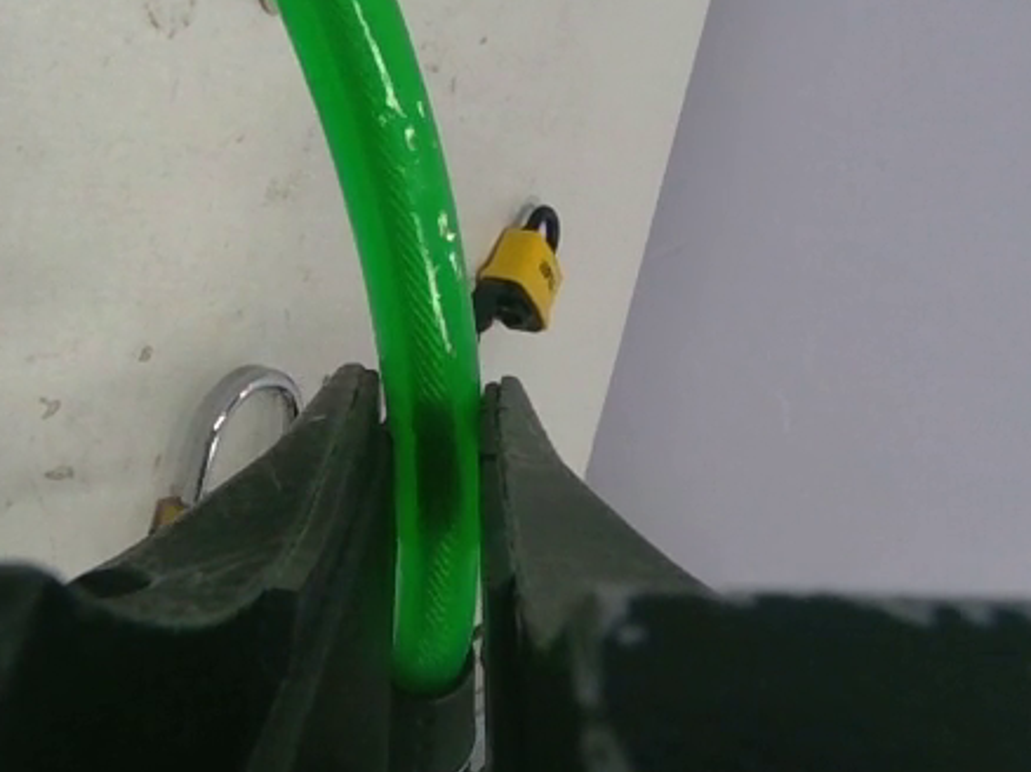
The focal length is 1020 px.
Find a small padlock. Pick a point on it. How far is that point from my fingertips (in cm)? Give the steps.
Where the fingertips would meet: at (435, 389), depth ~ 14.9 cm
Small padlock: at (521, 274), depth ~ 51.5 cm
Forward = object depth - fingertip depth = 51.5 - 14.9 = 36.6 cm
Right of the fingertips ~ 3.1 cm
Down from the fingertips ~ -1.7 cm
Distance = sqrt(forward**2 + right**2 + down**2) = sqrt(36.6**2 + 3.1**2 + (-1.7)**2) = 36.8 cm
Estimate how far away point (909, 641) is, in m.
0.033
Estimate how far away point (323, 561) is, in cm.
8.1
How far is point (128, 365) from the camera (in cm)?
32.4
